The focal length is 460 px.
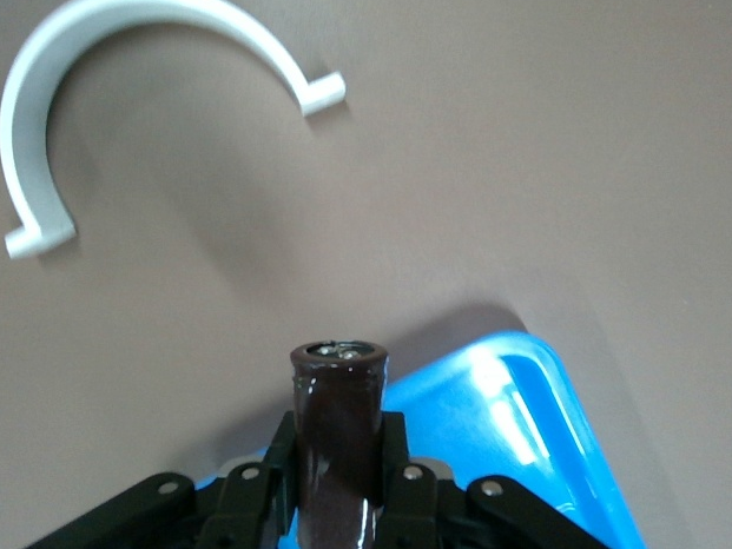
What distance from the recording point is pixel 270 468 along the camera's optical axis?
0.398ft

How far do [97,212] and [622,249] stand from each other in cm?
32.2

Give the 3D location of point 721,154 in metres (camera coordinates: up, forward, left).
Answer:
(0.075, 0.283, -0.224)

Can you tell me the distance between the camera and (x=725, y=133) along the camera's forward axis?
11.05 inches

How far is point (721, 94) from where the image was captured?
276 mm

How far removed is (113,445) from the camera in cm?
29.2

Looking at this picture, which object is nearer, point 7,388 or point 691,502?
point 7,388

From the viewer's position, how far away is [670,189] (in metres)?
0.285

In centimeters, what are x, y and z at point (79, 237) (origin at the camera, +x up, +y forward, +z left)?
(2.2, 26.7, 16.7)

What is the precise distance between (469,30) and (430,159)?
0.075 m

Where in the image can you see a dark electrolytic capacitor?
[338, 448]

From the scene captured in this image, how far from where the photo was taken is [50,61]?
0.235 meters

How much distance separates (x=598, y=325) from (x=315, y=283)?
18.8 centimetres

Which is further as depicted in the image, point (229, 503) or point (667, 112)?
point (667, 112)

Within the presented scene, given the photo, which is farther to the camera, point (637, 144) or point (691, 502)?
point (691, 502)

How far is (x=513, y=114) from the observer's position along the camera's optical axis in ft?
0.886

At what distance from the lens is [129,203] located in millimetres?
265

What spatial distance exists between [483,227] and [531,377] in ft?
0.328
